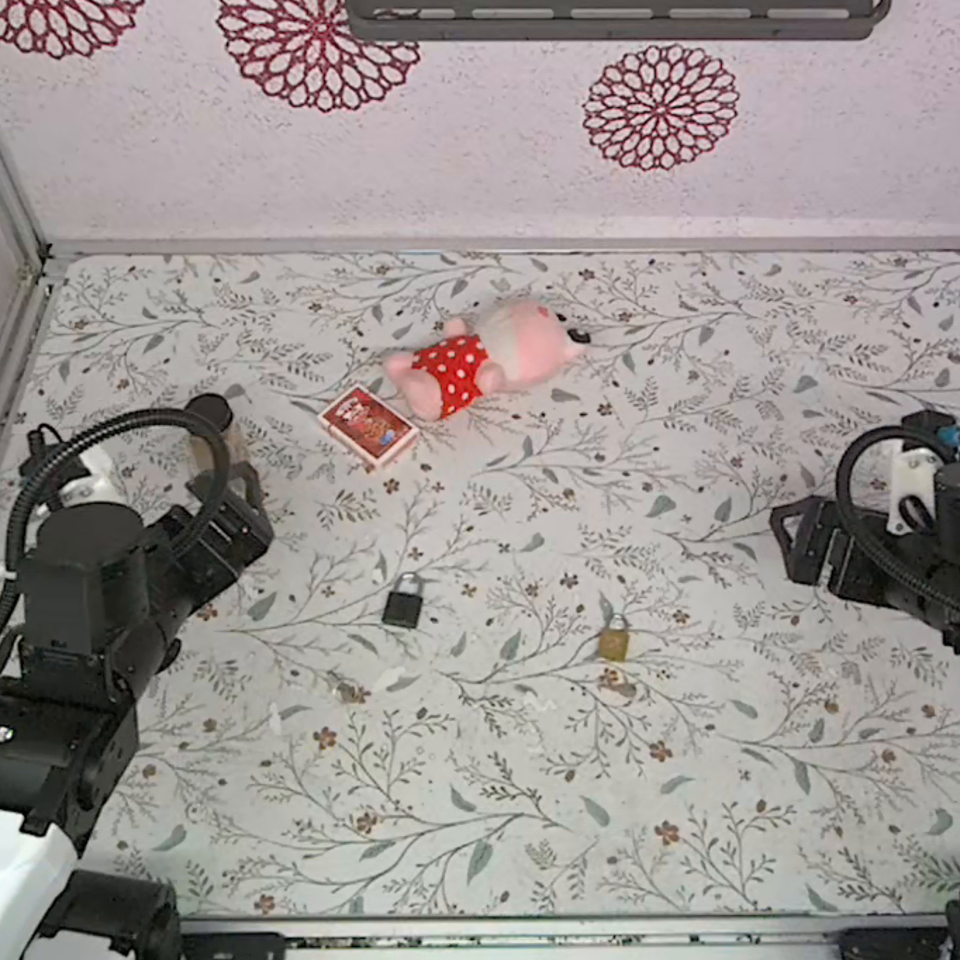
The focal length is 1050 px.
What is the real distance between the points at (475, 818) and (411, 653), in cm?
14.6
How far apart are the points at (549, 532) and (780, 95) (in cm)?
53.6
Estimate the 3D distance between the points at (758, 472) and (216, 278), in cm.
63.7
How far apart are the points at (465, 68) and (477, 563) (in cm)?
51.2
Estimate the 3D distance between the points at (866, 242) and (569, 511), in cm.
53.6
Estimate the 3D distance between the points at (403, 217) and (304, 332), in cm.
19.9
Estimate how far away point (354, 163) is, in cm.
119.4
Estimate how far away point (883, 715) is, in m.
0.89
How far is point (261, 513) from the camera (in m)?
0.72
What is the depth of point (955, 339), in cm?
115.4
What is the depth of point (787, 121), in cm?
116.0
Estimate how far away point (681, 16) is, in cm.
95.7
